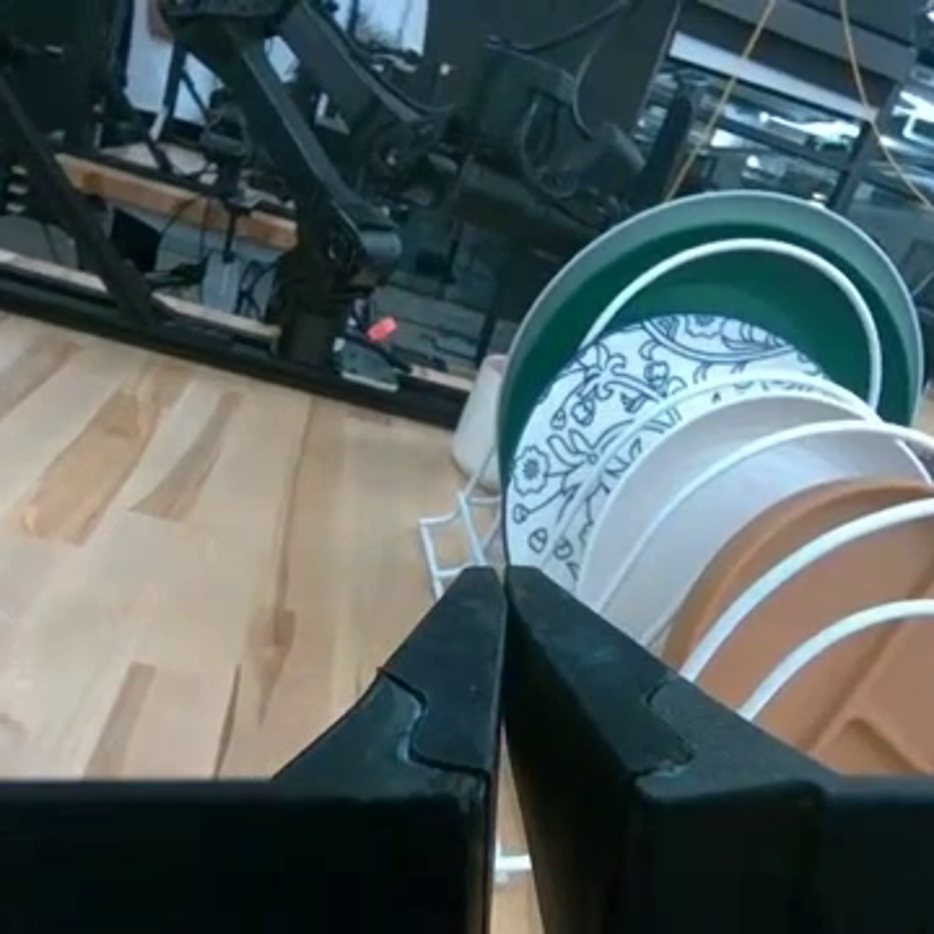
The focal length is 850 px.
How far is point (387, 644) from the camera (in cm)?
42.8
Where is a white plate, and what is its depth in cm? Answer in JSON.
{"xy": [675, 351], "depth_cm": 45.6}
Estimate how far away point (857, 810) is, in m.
0.035
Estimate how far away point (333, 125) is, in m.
0.706
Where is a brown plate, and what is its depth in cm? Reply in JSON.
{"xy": [906, 704], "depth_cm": 34.3}
